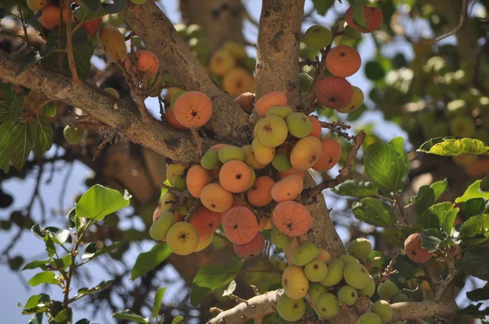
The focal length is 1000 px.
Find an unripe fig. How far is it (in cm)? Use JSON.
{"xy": [295, 282], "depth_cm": 86.1}
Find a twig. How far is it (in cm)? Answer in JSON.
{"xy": [342, 171], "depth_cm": 83.9}
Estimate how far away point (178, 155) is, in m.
0.899
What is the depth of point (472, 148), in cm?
91.3
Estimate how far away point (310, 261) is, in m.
0.862
